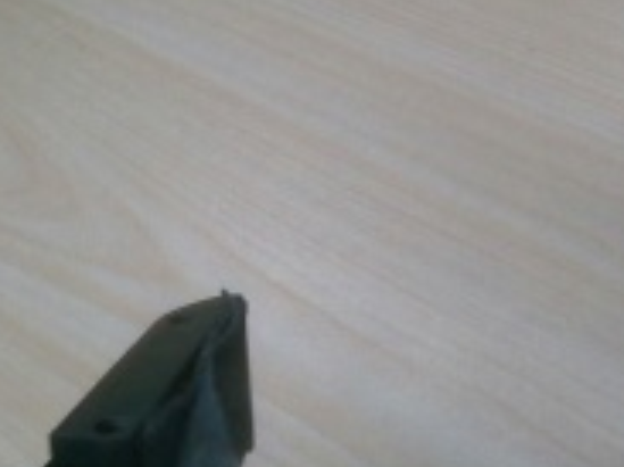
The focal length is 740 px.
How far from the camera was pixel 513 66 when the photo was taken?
0.175 m

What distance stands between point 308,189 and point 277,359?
0.041m

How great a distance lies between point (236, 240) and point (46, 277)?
0.043m

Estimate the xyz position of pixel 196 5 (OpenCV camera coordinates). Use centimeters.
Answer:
(-3.0, -6.1, 21.1)

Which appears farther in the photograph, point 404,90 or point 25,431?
point 404,90

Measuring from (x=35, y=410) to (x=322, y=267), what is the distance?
0.063m

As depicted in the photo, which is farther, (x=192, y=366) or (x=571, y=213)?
(x=571, y=213)

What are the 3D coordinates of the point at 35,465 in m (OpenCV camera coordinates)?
(-0.052, 0.044, 0.144)

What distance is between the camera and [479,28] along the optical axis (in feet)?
0.604

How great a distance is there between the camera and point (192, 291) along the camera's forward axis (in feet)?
0.520

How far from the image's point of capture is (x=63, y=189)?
0.183 m

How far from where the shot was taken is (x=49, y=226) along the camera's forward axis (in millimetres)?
177

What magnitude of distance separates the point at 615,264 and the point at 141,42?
0.135 metres

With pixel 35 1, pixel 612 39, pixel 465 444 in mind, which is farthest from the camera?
pixel 35 1

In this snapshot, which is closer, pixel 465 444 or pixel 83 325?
pixel 465 444

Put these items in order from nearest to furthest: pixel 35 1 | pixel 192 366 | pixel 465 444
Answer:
pixel 192 366 < pixel 465 444 < pixel 35 1

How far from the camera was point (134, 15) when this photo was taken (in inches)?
8.39

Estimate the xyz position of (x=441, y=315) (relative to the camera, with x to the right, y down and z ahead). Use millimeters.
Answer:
(26, 16, 143)

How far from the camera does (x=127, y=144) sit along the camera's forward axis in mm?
187

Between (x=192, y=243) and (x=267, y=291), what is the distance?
22 mm

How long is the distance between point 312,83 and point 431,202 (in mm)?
47

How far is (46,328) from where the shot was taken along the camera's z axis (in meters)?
0.162

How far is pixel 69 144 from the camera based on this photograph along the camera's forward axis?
19.1 centimetres
